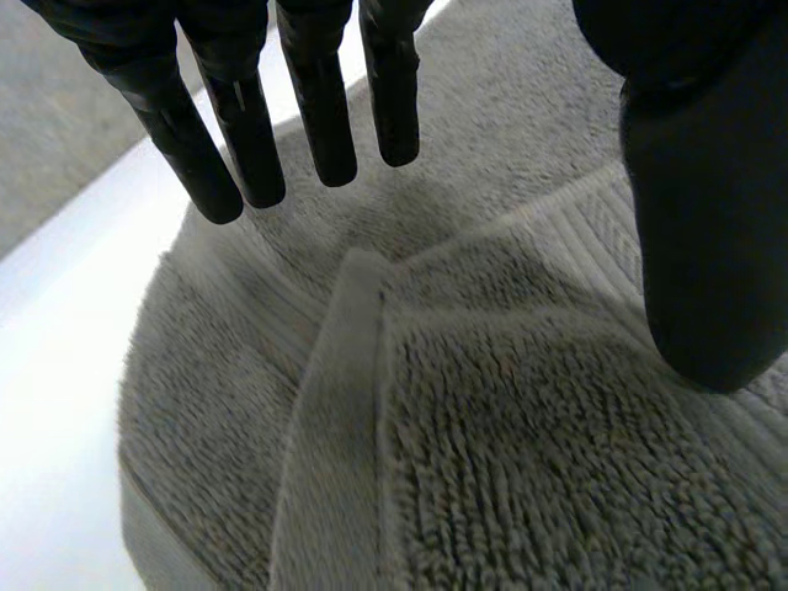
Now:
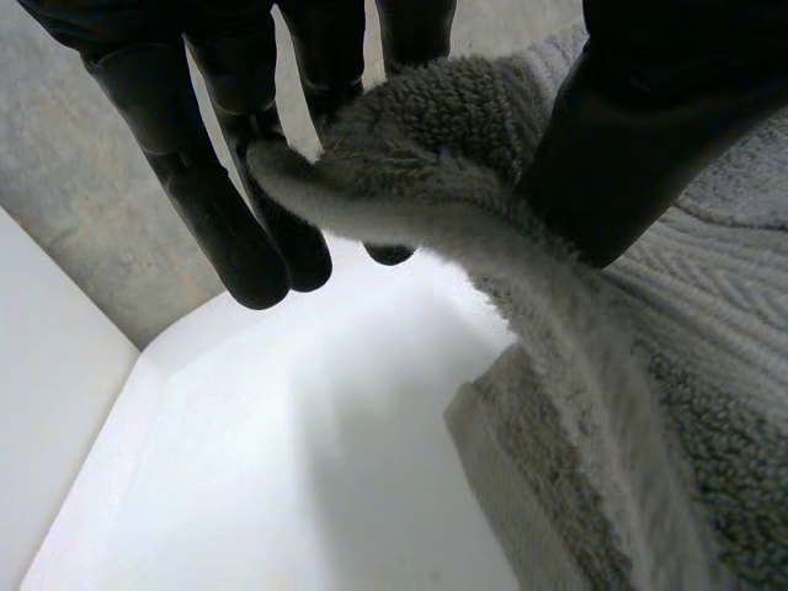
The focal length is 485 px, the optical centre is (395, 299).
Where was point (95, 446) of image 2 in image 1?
out of view
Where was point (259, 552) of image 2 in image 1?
[64, 529]
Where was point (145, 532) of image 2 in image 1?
out of view
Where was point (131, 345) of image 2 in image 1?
out of view
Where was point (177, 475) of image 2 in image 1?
out of view
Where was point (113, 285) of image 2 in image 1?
out of view
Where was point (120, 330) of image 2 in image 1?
out of view
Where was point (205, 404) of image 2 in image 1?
out of view
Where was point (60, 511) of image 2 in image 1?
out of view
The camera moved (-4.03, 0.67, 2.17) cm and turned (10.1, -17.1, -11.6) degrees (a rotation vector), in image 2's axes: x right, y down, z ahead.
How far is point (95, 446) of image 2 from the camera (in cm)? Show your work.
Match in image 1: out of view, so can't triangulate
Depth by eye ≈ 36.5 cm
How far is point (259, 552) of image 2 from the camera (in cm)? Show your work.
Match in image 1: (64, 529)
Lens distortion: small
With the camera's turn undone = (64, 529) rotated by (-10.1, 17.1, 11.6) degrees = (184, 542)
Parallax in x = 184 − 259 = -75 px
Pixels from centre = 184 − 395 = -211 px
Depth = (focal length × move right − pixels from centre × move ahead) / parallax = (485 × (-4.03) − (-211) × 2.17) / (-75) = (-1954.55 − (-457.87)) / (-75) = -1496.68 / (-75) = 20.0 cm
